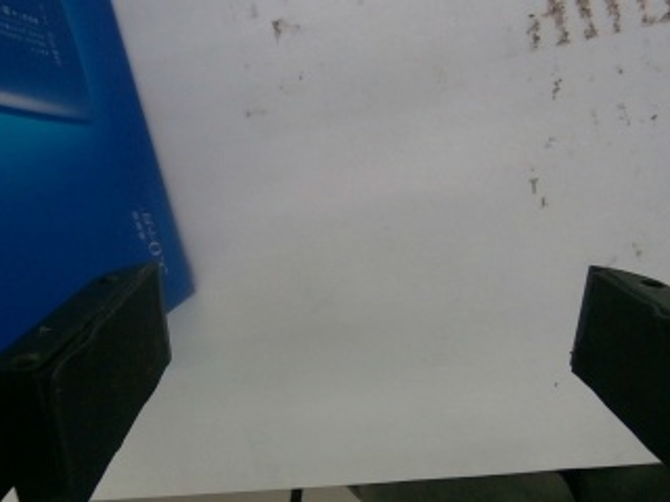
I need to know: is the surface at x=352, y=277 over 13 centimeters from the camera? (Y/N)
Y

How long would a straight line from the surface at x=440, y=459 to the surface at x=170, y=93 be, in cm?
Looks like 25.1 centimeters.

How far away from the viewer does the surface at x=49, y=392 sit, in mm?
It's 58 millimeters away.

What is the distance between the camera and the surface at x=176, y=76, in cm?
Maybe 22.6 centimeters.

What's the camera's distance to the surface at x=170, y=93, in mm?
228 millimeters or so.

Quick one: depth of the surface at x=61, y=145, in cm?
Depth: 16.7 centimeters.

